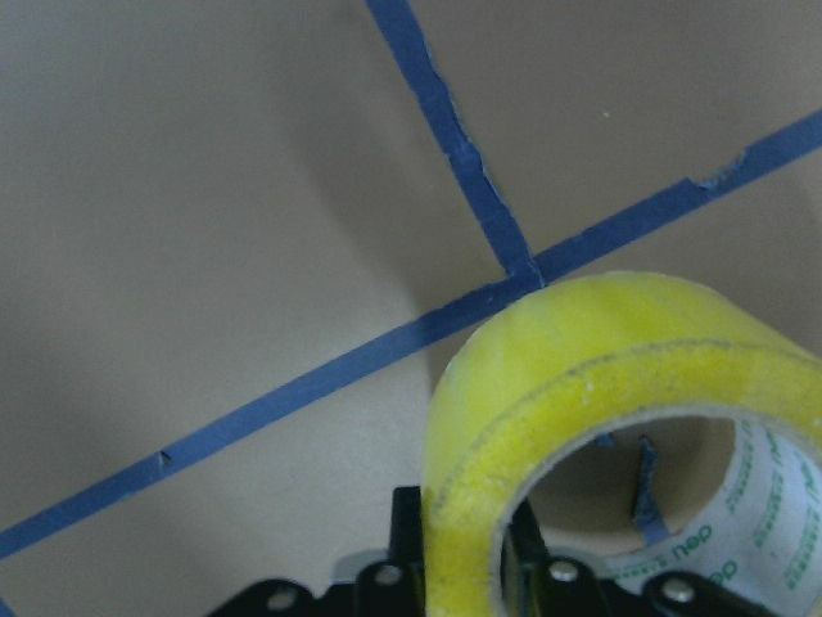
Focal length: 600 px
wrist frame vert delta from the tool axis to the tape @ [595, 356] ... Up: 0.05 meters.
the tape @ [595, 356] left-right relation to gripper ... Right.
